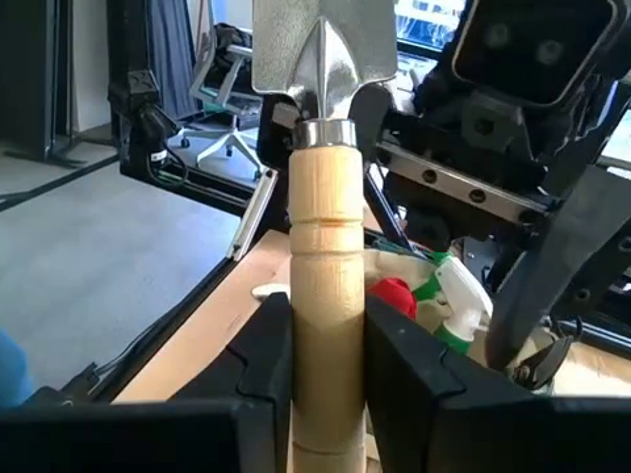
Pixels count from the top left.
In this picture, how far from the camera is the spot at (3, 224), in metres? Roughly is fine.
1.81
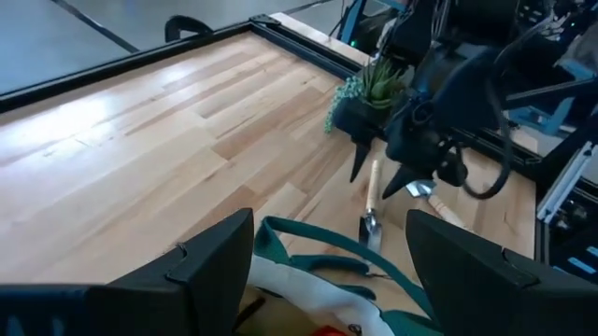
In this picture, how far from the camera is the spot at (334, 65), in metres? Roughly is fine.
0.74
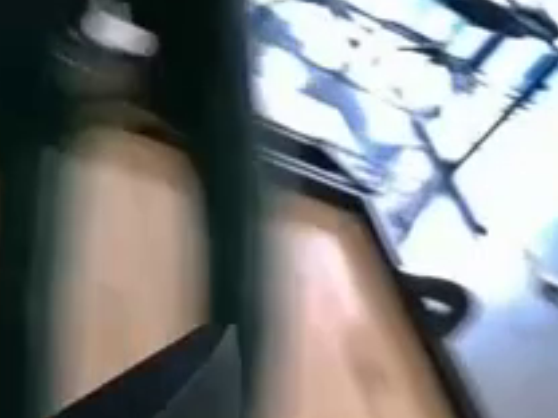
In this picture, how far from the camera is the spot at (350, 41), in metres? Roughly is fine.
4.11
